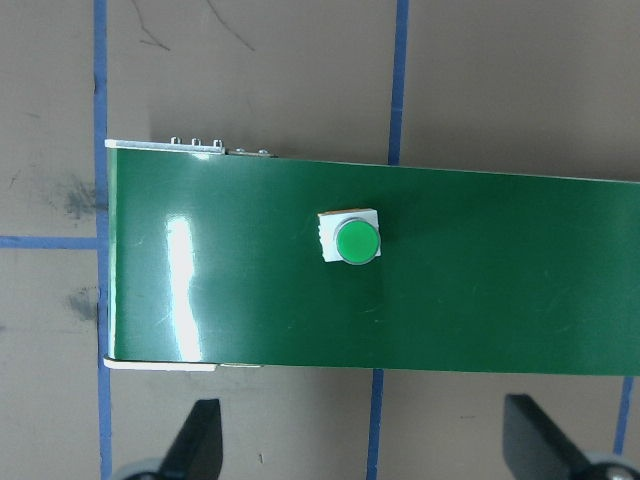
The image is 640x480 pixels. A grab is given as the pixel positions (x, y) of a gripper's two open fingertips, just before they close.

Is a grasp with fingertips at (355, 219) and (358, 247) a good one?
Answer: No

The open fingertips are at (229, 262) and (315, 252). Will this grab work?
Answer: No

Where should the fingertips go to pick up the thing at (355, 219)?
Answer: [[305, 239], [389, 229]]

